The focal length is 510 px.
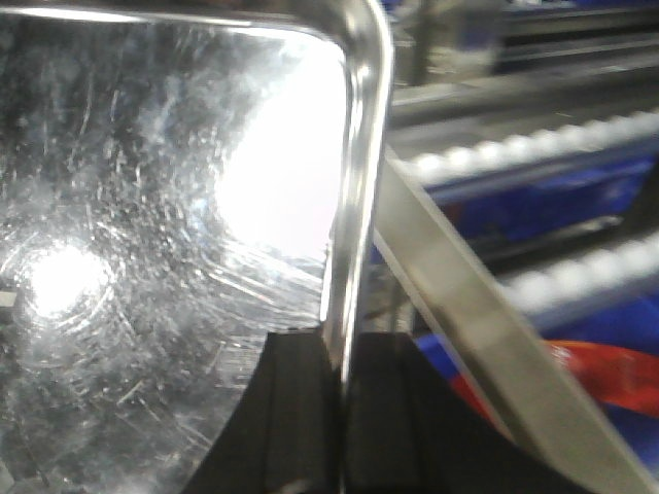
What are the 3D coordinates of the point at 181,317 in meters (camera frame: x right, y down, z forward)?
(-0.049, 0.029, 0.171)

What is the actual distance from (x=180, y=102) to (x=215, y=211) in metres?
0.04

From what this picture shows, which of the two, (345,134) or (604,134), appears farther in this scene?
(604,134)

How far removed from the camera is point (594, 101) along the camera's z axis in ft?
1.67

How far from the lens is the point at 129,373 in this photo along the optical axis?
0.551 ft

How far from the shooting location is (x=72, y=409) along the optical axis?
168mm

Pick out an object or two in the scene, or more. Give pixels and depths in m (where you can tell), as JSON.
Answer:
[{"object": "slanted steel bar", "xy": [463, 310], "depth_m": 0.303}, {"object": "red plastic bag", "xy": [608, 372]}]

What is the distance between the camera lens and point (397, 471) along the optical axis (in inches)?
2.96

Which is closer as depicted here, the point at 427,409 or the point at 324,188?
the point at 427,409

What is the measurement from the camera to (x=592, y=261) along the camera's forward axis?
361 mm

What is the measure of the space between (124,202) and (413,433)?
0.421 ft

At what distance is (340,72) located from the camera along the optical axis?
0.16m

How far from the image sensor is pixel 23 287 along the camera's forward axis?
0.553ft

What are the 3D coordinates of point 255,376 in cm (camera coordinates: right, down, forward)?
(-1.4, 2.8, 9.7)

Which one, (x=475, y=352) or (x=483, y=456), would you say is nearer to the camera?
(x=483, y=456)

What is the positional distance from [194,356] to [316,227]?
2.31 inches

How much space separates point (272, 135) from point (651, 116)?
498 millimetres

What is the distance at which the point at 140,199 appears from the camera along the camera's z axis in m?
0.17
